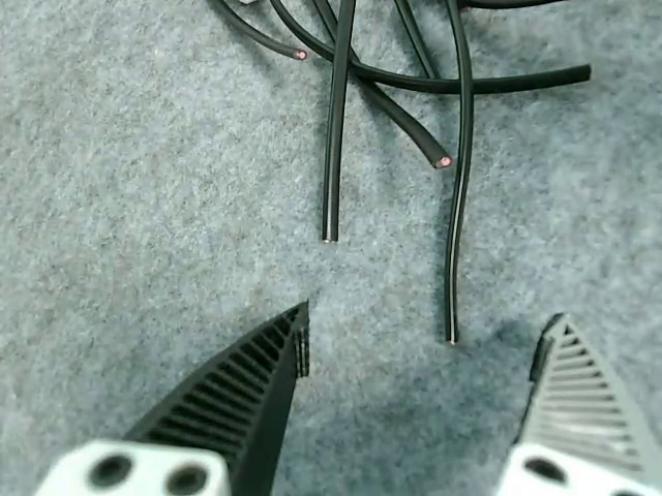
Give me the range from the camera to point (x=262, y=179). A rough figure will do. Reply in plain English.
Seen from the camera, point (x=262, y=179) lies at a depth of 16 centimeters.
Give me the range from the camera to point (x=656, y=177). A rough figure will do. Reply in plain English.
Seen from the camera, point (x=656, y=177) lies at a depth of 12 centimeters.
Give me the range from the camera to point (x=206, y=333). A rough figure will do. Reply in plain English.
Seen from the camera, point (x=206, y=333) lies at a depth of 15 centimeters.
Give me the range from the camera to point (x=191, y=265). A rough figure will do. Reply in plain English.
Seen from the camera, point (x=191, y=265) lies at a depth of 16 centimeters.
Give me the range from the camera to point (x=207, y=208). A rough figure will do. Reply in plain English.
Seen from the camera, point (x=207, y=208) lies at a depth of 17 centimeters.
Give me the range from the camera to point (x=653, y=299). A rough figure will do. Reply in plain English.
Seen from the camera, point (x=653, y=299) lies at a depth of 12 centimeters.
